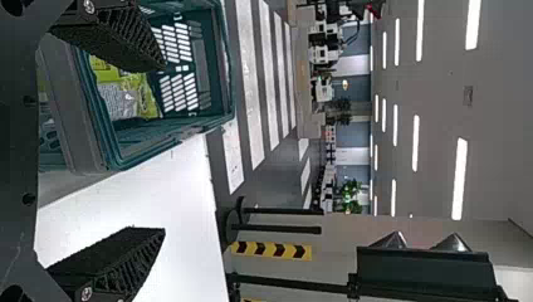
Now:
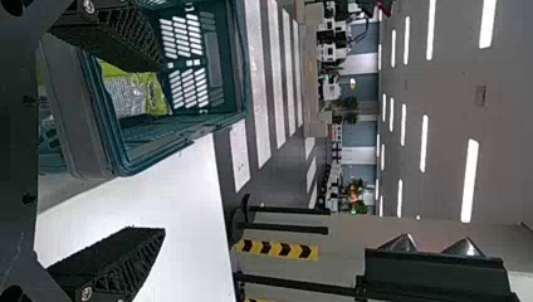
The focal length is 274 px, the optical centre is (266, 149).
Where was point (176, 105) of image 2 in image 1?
[166, 108]
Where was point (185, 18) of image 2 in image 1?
[174, 26]
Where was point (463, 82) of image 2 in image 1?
[451, 82]
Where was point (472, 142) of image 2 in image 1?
[460, 141]
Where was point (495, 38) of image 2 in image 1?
[481, 40]
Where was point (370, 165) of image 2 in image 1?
[364, 165]
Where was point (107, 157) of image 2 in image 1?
[102, 155]
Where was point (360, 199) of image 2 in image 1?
[354, 199]
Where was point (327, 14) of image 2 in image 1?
[319, 17]
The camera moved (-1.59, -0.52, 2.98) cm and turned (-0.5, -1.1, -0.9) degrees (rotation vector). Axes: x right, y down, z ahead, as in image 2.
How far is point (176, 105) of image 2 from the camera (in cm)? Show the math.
Match in image 1: (166, 108)
Lens distortion: small
Without the rotation = (166, 108) rotated by (0.5, 1.1, 0.9) degrees = (172, 104)
Parallax in x = 172 - 176 = -4 px, too small to triangulate
Depth by eye ≈ 50.5 cm
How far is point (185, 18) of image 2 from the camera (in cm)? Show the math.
Match in image 1: (174, 26)
Lens distortion: small
Without the rotation = (174, 26) rotated by (0.5, 1.1, 0.9) degrees = (181, 22)
Parallax in x = 181 - 185 = -4 px, too small to triangulate
Depth by eye ≈ 45.3 cm
